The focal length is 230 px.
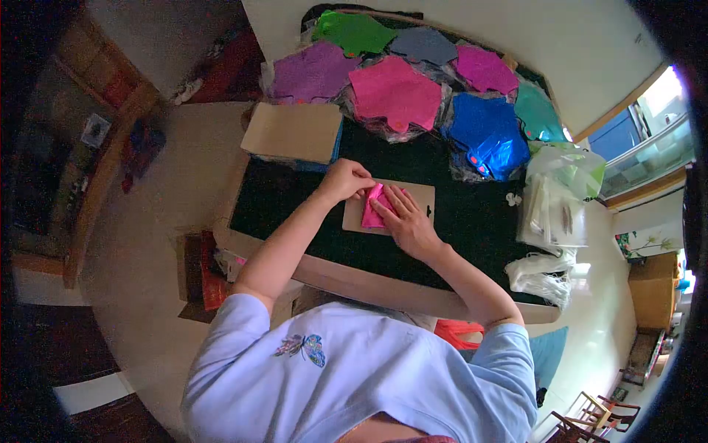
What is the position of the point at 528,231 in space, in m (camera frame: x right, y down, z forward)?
(0.384, 0.028, 0.396)

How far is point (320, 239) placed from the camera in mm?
444

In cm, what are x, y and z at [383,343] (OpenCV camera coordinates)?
(3.7, 16.8, 27.1)

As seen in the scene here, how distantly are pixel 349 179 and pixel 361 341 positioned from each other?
26.8 cm

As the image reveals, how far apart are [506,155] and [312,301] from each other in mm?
609

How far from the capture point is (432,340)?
283 mm

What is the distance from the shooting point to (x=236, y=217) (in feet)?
1.417

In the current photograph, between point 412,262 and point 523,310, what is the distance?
1.104ft

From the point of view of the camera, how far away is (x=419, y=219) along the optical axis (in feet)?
1.345

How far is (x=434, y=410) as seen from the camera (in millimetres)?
155

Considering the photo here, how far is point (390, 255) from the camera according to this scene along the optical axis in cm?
41.8

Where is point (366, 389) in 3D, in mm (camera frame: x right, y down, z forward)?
(11, 172, 180)

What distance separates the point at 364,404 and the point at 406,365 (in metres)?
0.085

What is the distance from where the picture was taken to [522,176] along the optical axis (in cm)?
44.9

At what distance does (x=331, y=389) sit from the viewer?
0.176m

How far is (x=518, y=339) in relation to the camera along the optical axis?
0.251 metres
